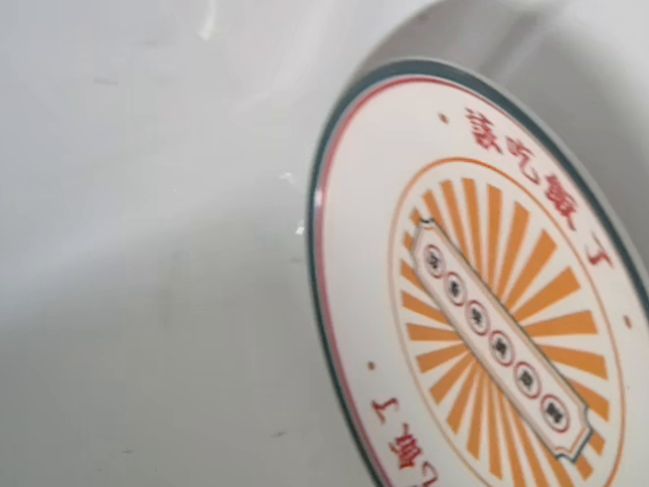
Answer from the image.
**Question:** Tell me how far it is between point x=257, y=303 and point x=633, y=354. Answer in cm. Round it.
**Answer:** 17

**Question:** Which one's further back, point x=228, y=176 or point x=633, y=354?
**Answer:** point x=228, y=176

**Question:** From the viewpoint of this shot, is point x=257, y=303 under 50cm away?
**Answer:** yes

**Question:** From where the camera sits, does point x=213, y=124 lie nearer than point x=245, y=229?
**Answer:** yes

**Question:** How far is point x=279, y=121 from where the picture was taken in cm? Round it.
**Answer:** 25

